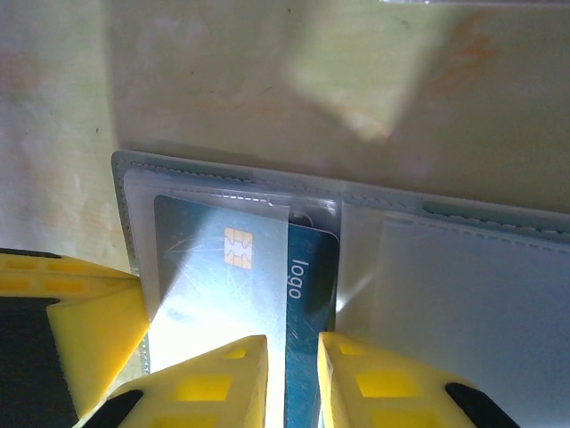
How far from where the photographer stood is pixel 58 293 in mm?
97

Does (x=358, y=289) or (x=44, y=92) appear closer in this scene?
(x=358, y=289)

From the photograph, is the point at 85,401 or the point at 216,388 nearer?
the point at 216,388

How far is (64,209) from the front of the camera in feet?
0.495

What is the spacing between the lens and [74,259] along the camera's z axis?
126mm

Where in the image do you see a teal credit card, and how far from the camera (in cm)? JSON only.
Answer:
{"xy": [312, 267], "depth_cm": 8.8}

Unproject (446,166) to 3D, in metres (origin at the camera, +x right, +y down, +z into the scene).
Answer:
(0.033, -0.010, 0.071)

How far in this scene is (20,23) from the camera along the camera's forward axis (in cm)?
12.8

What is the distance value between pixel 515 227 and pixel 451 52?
3.6 cm

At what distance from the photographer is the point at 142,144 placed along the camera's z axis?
0.114m

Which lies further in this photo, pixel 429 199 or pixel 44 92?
pixel 44 92

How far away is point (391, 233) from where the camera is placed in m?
0.078

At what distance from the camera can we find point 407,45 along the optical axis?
0.068 metres

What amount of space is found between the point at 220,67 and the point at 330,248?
5.5 centimetres

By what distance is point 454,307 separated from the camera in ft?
0.247

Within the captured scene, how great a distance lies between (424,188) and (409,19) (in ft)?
0.111

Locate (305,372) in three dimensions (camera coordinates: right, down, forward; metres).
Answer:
(0.005, 0.045, 0.099)

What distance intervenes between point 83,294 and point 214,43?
8.0 centimetres
